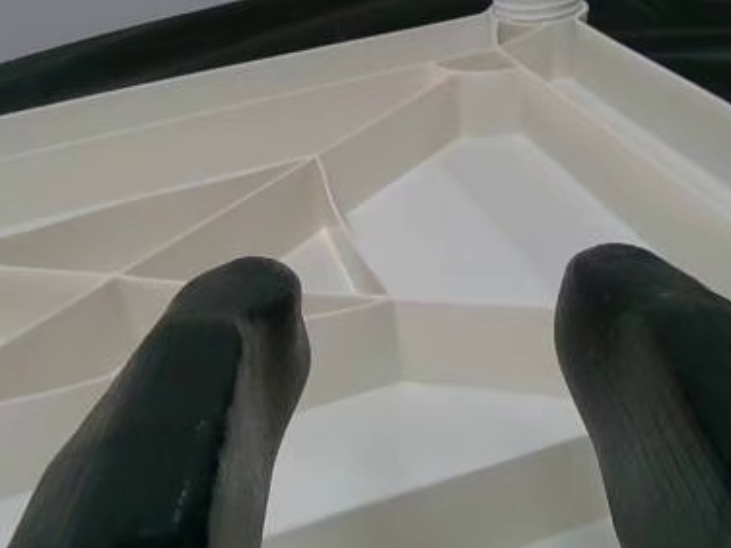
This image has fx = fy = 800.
- What distance separates the ribbed underside at (475, 210) from the camera? Measure in millimeters.
- Maybe 316 mm.
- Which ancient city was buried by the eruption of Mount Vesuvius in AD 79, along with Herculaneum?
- Pompeii
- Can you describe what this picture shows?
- Two dark gripper fingers reach over a white plastic piece divided by thin raised ribs, with a dark surface behind it.
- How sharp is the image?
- Slightly soft and grainy
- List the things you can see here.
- Two dark gripper fingers, a white ribbed plastic piece, a dark surface
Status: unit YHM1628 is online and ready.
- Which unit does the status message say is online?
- The unit that is online is YHM1628.
